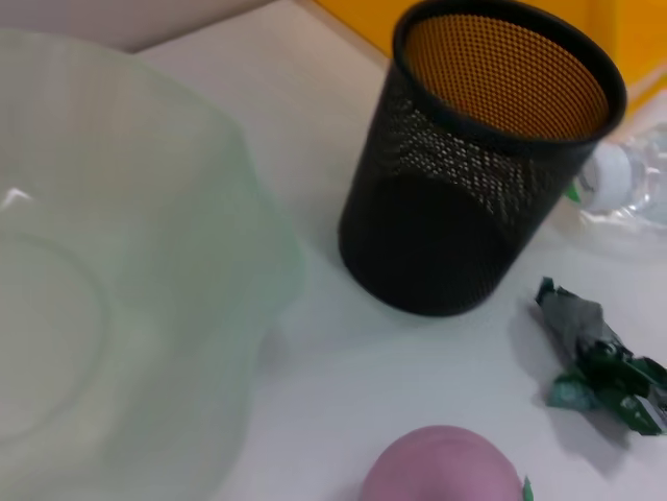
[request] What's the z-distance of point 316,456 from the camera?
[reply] 0.231m.
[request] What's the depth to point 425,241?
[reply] 0.243m.
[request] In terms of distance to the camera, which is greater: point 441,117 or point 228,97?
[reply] Point 228,97.
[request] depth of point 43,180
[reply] 0.272m.
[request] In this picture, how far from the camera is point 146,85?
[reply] 0.253m.
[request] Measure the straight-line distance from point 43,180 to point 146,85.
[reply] 0.063m.
